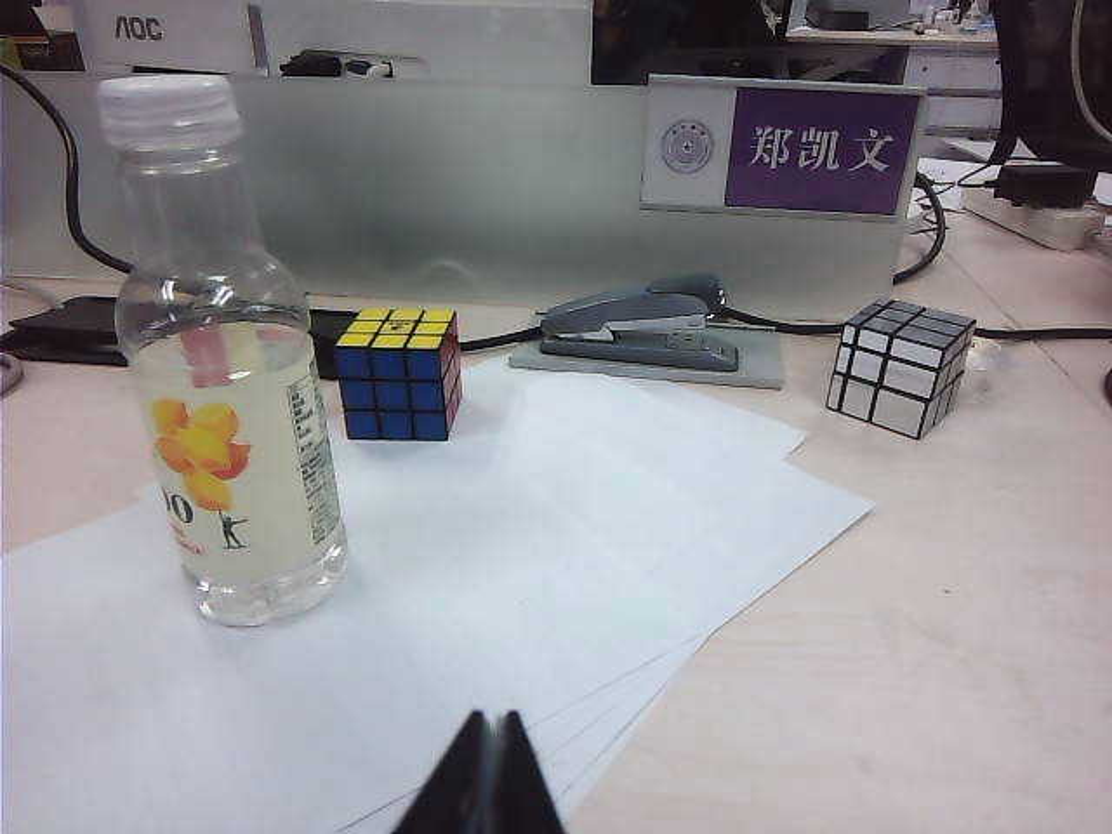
What's the z-distance of the coloured cube from the camera, in cm? Return JSON.
Answer:
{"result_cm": 42.4}
How long is the bottle, measured along its longest visible side, in cm? Return JSON.
Answer:
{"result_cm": 20.1}
Compare the depth of the bottle and the grey stapler; which is closer to the camera? Return JSON.
Answer:
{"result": "bottle"}
